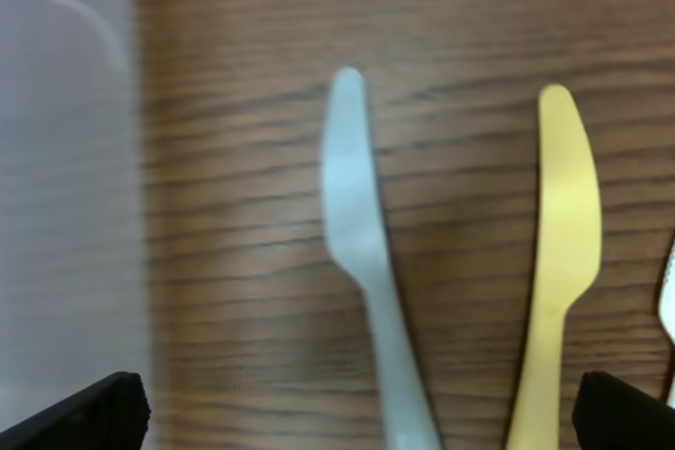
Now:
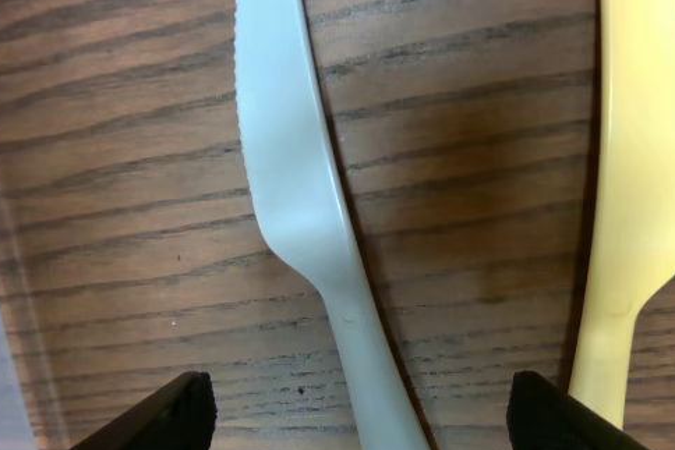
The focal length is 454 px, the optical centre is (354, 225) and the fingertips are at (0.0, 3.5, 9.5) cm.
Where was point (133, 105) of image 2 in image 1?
[254, 164]
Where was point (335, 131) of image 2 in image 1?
[381, 187]
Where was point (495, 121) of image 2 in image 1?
[477, 188]
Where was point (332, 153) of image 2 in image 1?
[379, 201]
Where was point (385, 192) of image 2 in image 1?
[409, 227]
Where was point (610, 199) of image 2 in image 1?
[546, 240]
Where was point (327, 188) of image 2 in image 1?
[373, 222]
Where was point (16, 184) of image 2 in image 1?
[171, 208]
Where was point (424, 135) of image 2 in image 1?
[434, 194]
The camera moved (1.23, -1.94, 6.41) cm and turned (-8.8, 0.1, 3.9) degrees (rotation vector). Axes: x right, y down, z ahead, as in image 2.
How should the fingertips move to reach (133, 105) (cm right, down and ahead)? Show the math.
Match in image 1: (254, 164)
Lens distortion: small
Without the rotation = (254, 164) rotated by (8.8, -0.1, -3.9) degrees = (243, 98)
Disparity in x = 243 - 133 = 110 px
Pixels from centre = 243 - 354 = -111 px
Depth = (focal length · move right - pixels from centre · move ahead) / disparity = (454 · 1.23 - (-111) · 6.41) / 110 = (558.42 - (-711.51)) / 110 = 1269.93 / 110 = 11.5 cm
Right of the camera = (x - centre x) · depth / focal length = (133 - 354) · 11.5 / 454 = -5.6 cm
Down from the camera = (y - centre y) · depth / focal length = (105 - 225) · 11.5 / 454 = -3.0 cm
From the fingertips = (right, down, depth) - fingertips = (-5.6, -3.0, 11.5) - (0.0, 3.5, 9.5) = (-5.6, -6.5, 2.0) cm
Between the fingers? no
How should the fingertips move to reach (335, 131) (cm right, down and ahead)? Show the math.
Match in image 1: (381, 187)
Lens distortion: small
Without the rotation = (381, 187) rotated by (8.8, -0.1, -3.9) degrees = (376, 114)
Disparity in x = 376 - 335 = 41 px
Pixels from centre = 376 - 354 = 22 px
Depth = (focal length · move right - pixels from centre · move ahead) / disparity = (454 · 1.23 - 22 · 6.41) / 41 = (558.42 - 141.02) / 41 = 417.4 / 41 = 10.2 cm
Right of the camera = (x - centre x) · depth / focal length = (335 - 354) · 10.2 / 454 = -0.4 cm
Down from the camera = (y - centre y) · depth / focal length = (131 - 225) · 10.2 / 454 = -2.1 cm
From the fingertips = (right, down, depth) - fingertips = (-0.4, -2.1, 10.2) - (0.0, 3.5, 9.5) = (-0.4, -5.6, 0.7) cm
Between the fingers? no
